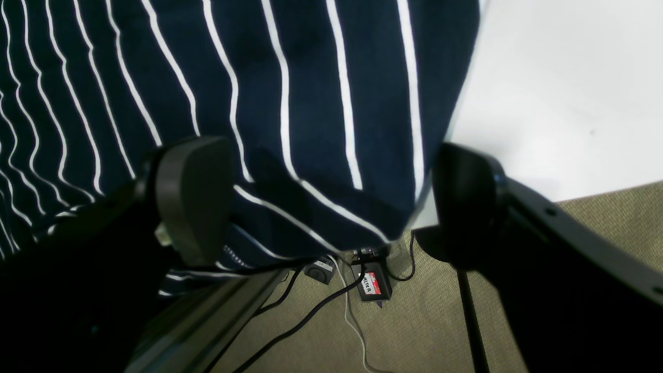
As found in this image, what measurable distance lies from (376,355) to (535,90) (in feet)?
3.747

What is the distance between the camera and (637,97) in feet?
0.327

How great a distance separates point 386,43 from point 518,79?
5.0cm

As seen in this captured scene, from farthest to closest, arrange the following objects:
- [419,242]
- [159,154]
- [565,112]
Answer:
[419,242] → [565,112] → [159,154]

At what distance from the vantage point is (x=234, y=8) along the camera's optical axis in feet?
0.428

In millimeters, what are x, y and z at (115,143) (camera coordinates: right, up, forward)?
(-135, 27, 184)

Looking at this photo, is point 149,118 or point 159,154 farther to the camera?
point 149,118

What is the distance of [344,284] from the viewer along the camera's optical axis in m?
1.003

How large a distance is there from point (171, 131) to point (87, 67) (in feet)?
0.252

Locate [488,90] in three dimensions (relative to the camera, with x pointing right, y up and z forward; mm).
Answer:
(59, 36, 112)

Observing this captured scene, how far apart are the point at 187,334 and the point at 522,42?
368 millimetres

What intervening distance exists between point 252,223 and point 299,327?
1051mm

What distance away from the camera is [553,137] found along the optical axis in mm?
109

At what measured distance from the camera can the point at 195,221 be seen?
77 millimetres

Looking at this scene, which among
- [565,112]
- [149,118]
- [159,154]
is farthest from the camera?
[149,118]

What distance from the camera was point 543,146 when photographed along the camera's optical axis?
0.110 metres

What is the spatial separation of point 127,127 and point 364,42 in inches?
5.91

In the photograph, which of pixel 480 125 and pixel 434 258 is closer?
pixel 480 125

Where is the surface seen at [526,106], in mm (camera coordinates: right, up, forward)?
(72, 29, 109)

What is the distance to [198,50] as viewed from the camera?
143 mm

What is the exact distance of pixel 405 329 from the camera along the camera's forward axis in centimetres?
98.6

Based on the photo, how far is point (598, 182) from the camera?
0.351 ft

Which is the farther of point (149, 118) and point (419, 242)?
point (419, 242)
